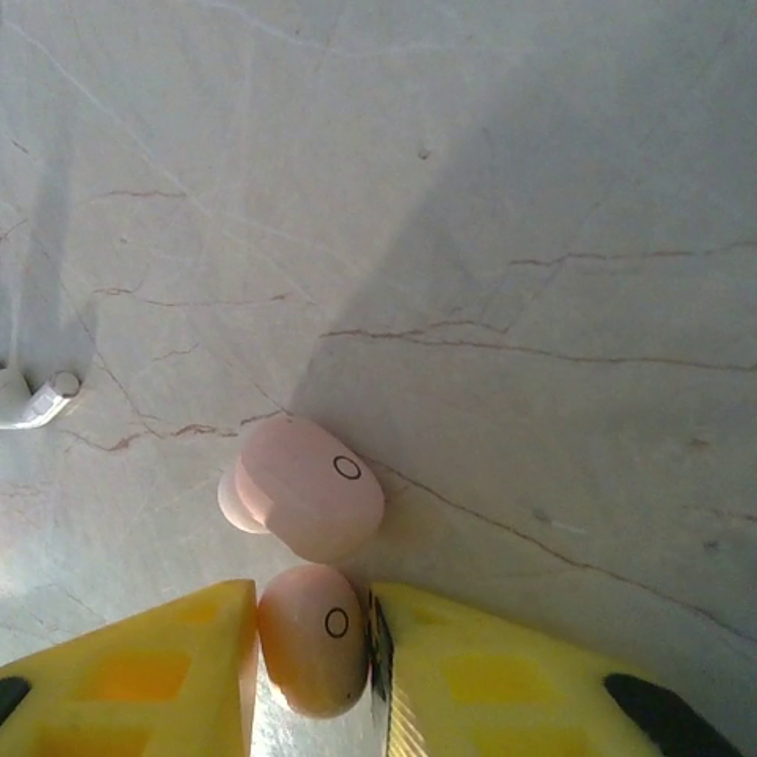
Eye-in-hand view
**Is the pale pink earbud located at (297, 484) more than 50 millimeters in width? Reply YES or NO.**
NO

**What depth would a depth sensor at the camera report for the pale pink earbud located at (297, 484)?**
81 millimeters

